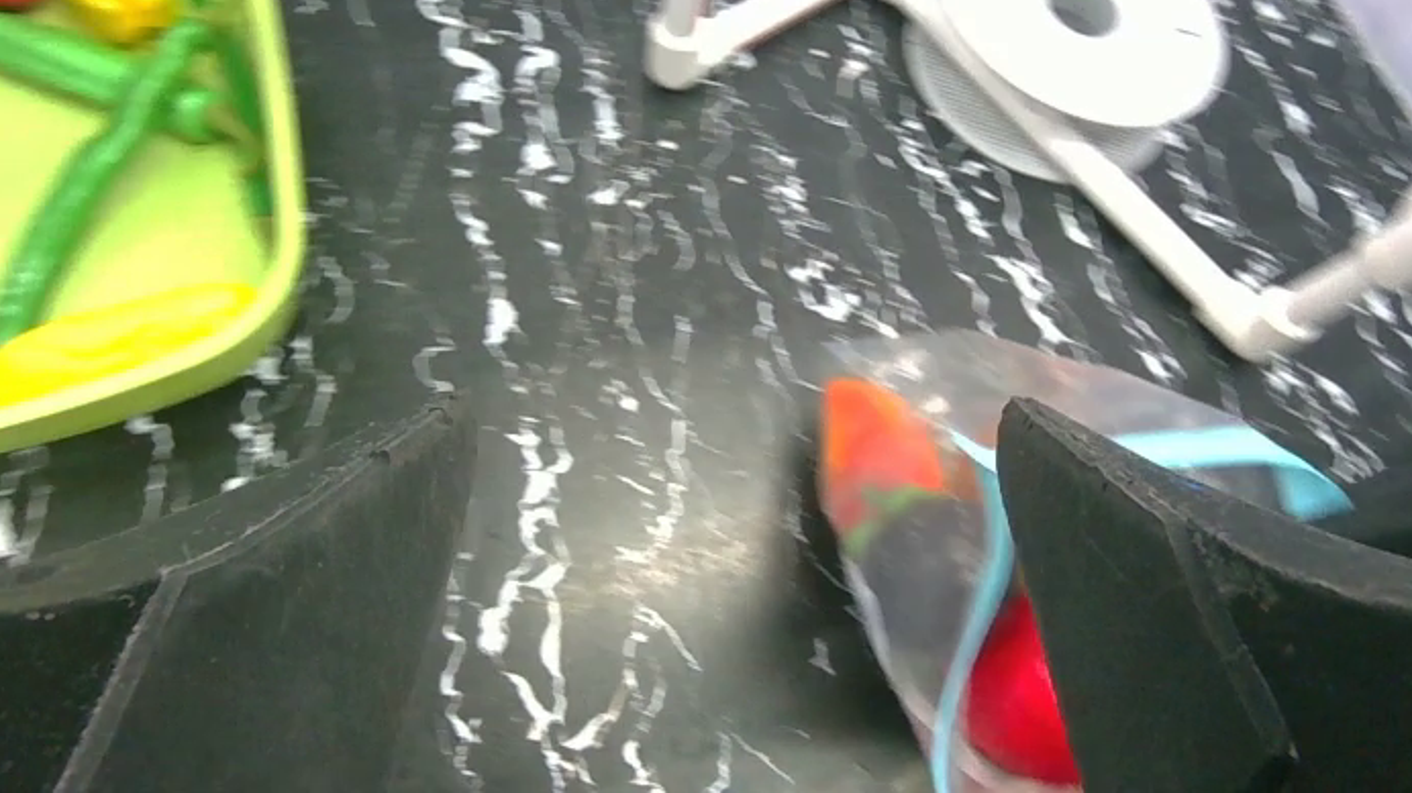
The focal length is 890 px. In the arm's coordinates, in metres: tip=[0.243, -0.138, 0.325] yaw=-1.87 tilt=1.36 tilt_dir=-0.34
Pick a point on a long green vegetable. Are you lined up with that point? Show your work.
Long green vegetable: pixel (105, 151)
Spot straight below the gripper: (615, 642)
Gap right in the image: about -0.277 m
Gap up in the image: about 0.223 m
Image right, in the arm's axes = (cos(yaw), sin(yaw)) = (cos(-1.87), sin(-1.87)) = (-0.295, -0.956)
Image up, in the arm's axes = (-sin(yaw), cos(yaw)) = (0.956, -0.295)
Move = gap right * image right + gap up * image up = -0.277 * (-0.295, -0.956) + 0.223 * (0.956, -0.295) = (0.295, 0.199) m
Goal = tip + move = (0.243, -0.138) + (0.295, 0.199) = (0.538, 0.061) m
Length of the move = sqrt(0.295^2 + 0.199^2) = 0.356 m
Lined up (within 0.02 m)? 0.356 >= 0.02, so no
